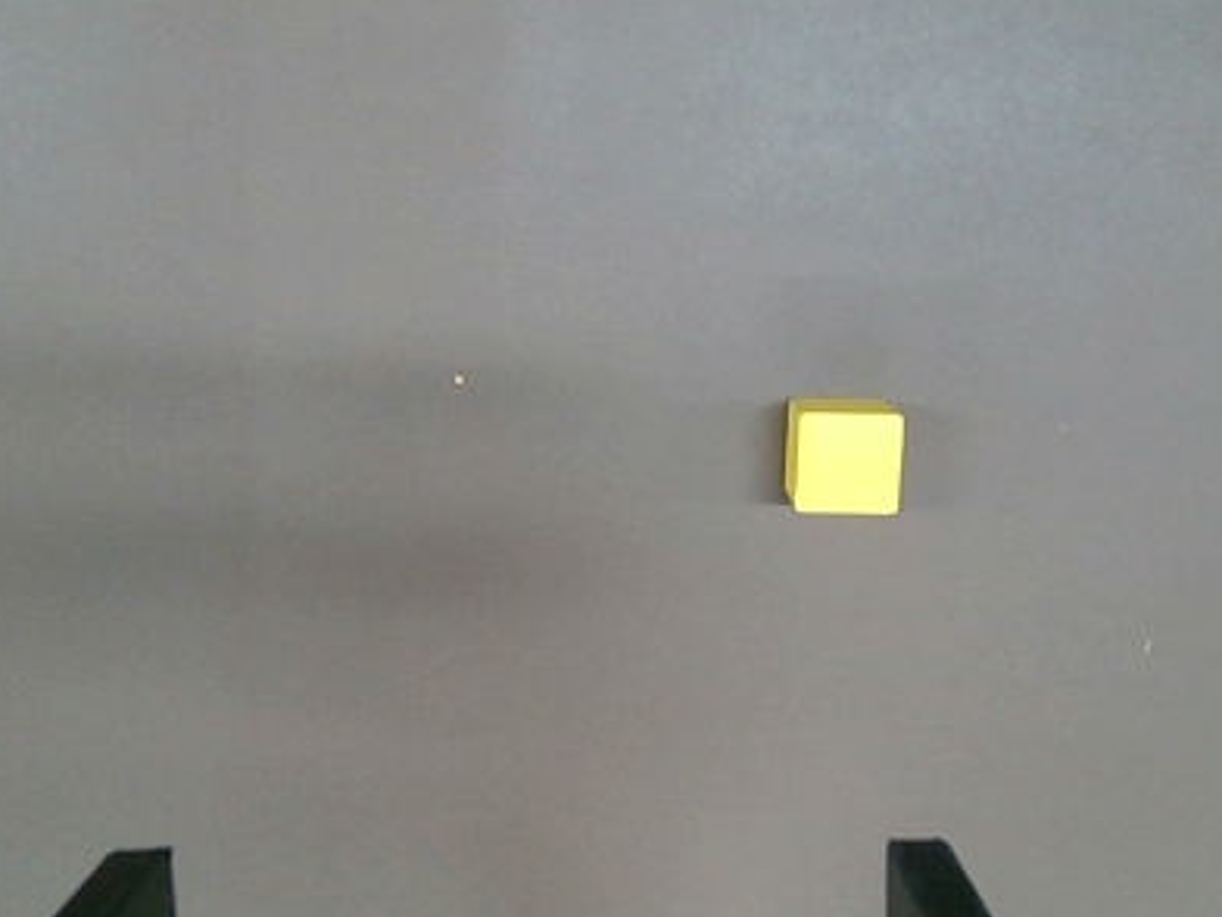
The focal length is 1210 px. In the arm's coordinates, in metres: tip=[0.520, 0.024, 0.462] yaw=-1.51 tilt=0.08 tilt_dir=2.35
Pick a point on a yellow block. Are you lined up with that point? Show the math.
Yellow block: pixel (846, 456)
Spot straight below the gripper: (636, 389)
Offset right in the image ≈ 0.102 m
Offset up in the image ≈ -0.026 m
Image right, in the arm's axes = (cos(yaw), sin(yaw)) = (cos(-1.51), sin(-1.51)) = (0.061, -0.998)
Image up, in the arm's axes = (-sin(yaw), cos(yaw)) = (0.998, 0.061)
Move = offset right · image right + offset up · image up = 0.102 · (0.061, -0.998) + (-0.026) · (0.998, 0.061) = (-0.020, -0.103) m
Goal = tip + move = (0.520, 0.024) + (-0.020, -0.103) = (0.500, -0.079) m
Length of the move = √((-0.020)² + (-0.103)²) = 0.105 m
Lined up (within 0.02 m)? 0.105 ≥ 0.02, so no
